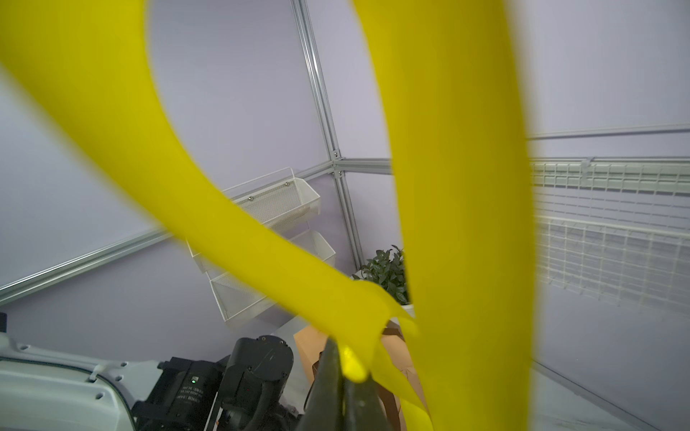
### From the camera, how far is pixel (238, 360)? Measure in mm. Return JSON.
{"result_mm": 255}

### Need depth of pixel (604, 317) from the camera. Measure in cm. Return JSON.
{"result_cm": 39}

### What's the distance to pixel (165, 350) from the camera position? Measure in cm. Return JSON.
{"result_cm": 63}

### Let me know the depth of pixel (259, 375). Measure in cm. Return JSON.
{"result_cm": 25}

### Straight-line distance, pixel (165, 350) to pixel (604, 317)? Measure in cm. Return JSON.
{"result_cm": 94}

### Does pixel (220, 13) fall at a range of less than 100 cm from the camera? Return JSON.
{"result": true}

